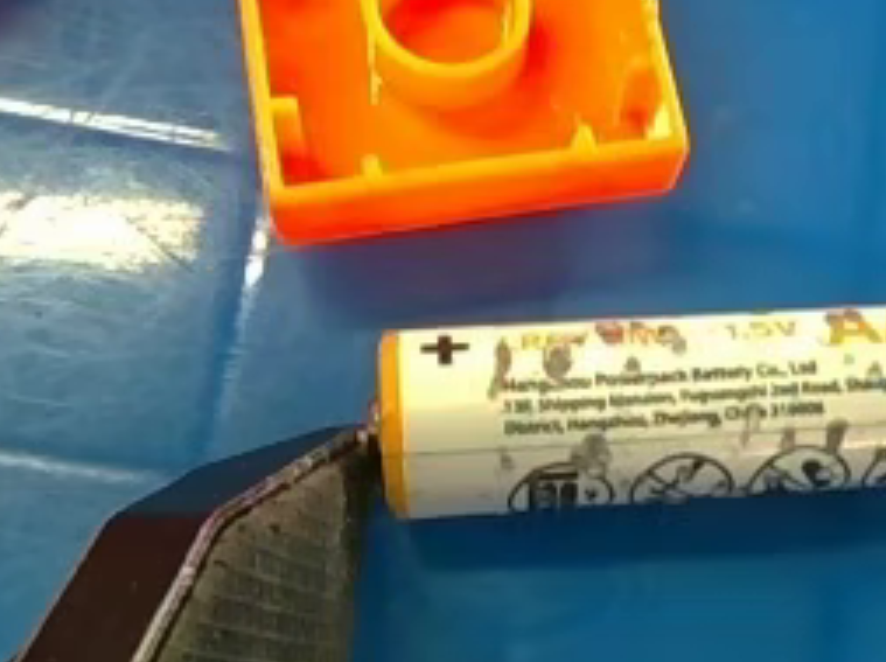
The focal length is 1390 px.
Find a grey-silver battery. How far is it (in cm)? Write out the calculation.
Location: (712, 411)
Endpoints: (699, 315), (710, 497)
Apparent span = √((710 - 699)² + (497 - 315)²) = 182 px
True span ≈ 1.3 cm
Distance from the camera = focal length · true span / apparent span = 1390 · 1.3 / 182 = 9.9 cm
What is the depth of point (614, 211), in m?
0.12
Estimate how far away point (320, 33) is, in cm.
11.1
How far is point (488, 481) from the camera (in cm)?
9.9
